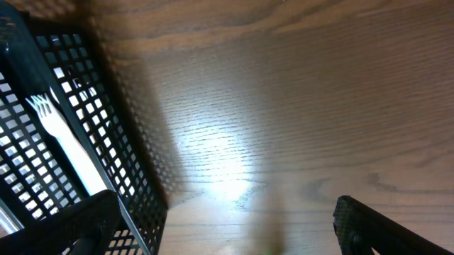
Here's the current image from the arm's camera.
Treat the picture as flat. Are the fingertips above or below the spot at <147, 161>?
below
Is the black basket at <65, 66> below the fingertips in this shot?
no
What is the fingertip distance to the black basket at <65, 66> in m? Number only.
0.19
